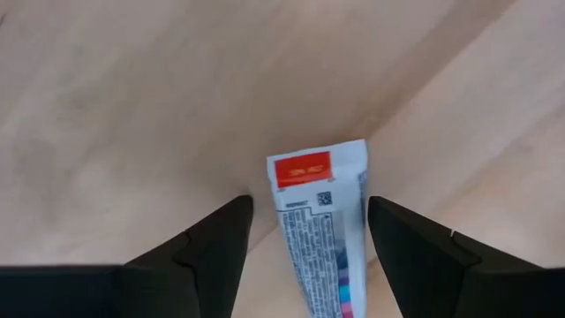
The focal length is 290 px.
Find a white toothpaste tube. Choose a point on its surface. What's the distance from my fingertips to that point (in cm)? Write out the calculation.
Where the fingertips would meet: pixel (311, 211), depth ≈ 11.0 cm
White toothpaste tube: pixel (316, 175), depth ≈ 9.4 cm
Ahead = object depth − fingertip depth = 9.4 − 11.0 = -1.6 cm
Right of the fingertips ≈ 0.0 cm
Down from the fingertips ≈ -1.5 cm
Straight-line distance = √(ahead² + right² + down²) = √((-1.6)² + 0.0² + (-1.5)²) = 2.2 cm
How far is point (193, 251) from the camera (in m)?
0.07
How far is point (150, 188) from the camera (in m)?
0.10
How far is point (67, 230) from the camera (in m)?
0.10
